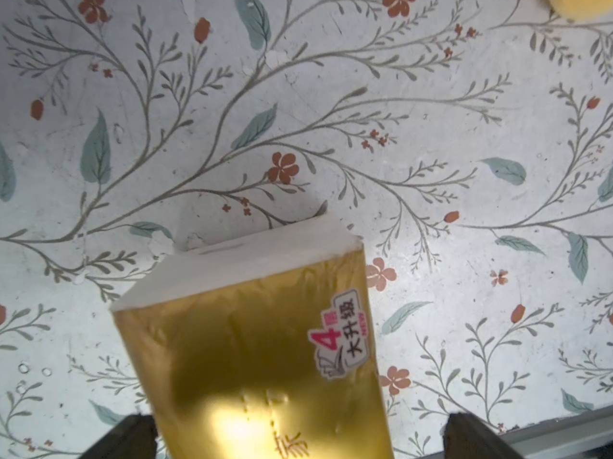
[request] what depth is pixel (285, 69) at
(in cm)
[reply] 15.6 cm
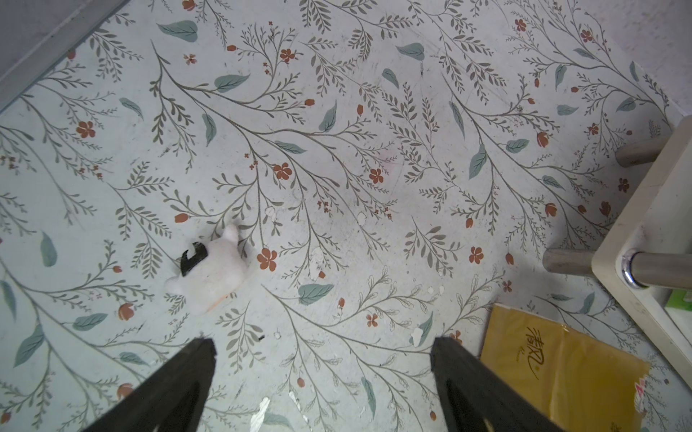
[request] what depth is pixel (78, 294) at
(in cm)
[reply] 18.7 cm
